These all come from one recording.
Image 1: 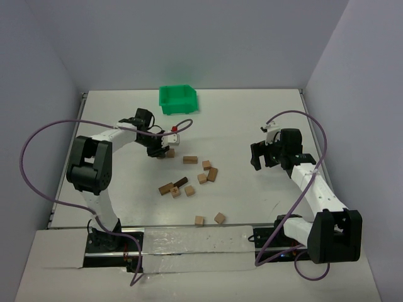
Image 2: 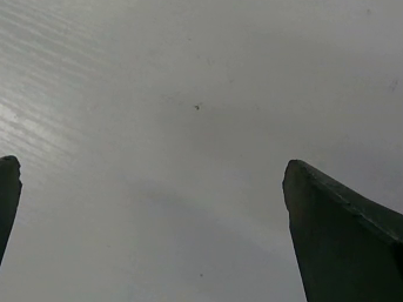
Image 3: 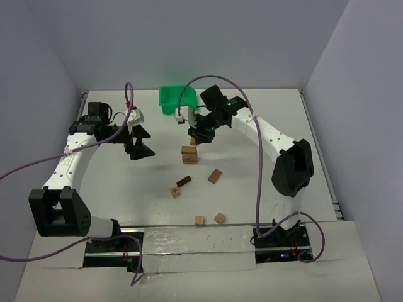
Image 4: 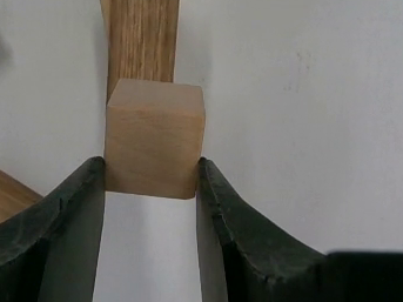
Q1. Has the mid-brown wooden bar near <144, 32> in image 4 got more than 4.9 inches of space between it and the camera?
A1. yes

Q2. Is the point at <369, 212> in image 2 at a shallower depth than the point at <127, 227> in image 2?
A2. yes

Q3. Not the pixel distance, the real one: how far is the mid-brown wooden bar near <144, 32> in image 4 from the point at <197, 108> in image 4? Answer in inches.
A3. 3.0 inches

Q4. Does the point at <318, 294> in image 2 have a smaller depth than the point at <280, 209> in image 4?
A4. yes

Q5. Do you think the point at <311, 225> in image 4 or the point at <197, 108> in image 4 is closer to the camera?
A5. the point at <197, 108> in image 4

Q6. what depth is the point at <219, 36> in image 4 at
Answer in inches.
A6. 11.6 inches

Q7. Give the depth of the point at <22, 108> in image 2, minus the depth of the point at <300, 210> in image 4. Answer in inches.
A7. -4.1 inches

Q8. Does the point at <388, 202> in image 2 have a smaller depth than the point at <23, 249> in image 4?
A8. no

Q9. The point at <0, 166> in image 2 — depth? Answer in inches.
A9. 5.2 inches

